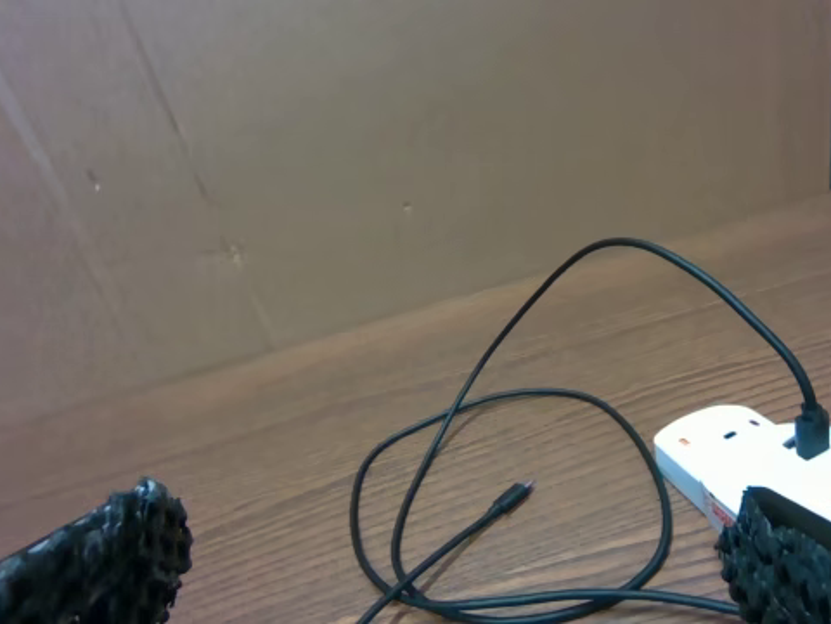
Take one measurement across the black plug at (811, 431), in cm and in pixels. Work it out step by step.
Actual size ≈ 2.4 cm
Opposite edges: (811, 404), (811, 456)
Apparent size = 456 − 404 = 52 px
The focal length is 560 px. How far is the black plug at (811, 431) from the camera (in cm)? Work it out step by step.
Distance = focal length × actual size / apparent size = 560 × 2.4 / 52 = 25.8 cm
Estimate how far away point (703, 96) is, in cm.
58.4
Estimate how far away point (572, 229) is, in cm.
62.6
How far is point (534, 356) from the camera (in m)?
0.488
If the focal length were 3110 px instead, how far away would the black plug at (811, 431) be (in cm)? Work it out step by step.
Distance = focal length × actual size / apparent size = 3110 × 2.4 / 52 = 143.5 cm
